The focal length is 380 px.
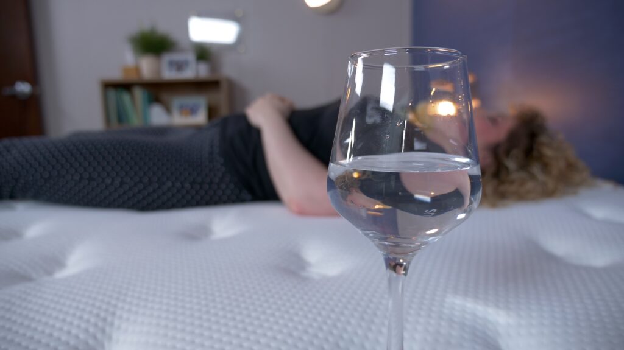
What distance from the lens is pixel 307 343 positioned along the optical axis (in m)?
0.38

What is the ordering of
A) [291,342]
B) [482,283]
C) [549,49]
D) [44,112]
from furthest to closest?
[44,112] → [549,49] → [482,283] → [291,342]

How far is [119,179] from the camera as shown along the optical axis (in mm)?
1088

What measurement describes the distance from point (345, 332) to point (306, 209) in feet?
1.84

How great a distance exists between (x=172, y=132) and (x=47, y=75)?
198 centimetres

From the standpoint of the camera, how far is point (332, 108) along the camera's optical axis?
1443mm

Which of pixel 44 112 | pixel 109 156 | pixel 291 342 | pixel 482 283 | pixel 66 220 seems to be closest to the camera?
pixel 291 342

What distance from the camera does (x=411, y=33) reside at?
271cm

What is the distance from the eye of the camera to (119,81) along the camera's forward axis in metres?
2.61

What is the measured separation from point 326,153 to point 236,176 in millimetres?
323

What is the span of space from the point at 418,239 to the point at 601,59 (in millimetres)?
1189

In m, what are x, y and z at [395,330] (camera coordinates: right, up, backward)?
(0.07, -0.12, -0.30)

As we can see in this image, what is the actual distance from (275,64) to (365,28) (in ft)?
2.42

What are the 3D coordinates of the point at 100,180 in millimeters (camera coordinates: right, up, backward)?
(-603, -16, -1074)

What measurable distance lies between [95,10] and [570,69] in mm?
3097

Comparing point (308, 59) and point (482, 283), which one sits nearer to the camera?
point (482, 283)

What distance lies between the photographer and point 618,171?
3.79ft

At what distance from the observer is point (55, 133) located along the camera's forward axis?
2951 mm

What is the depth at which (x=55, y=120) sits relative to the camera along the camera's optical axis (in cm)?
293

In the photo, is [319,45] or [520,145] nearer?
[520,145]

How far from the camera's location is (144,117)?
270 cm

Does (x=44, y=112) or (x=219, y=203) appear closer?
(x=219, y=203)

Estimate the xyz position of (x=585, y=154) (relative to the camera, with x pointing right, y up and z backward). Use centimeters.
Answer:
(93, 7, -128)
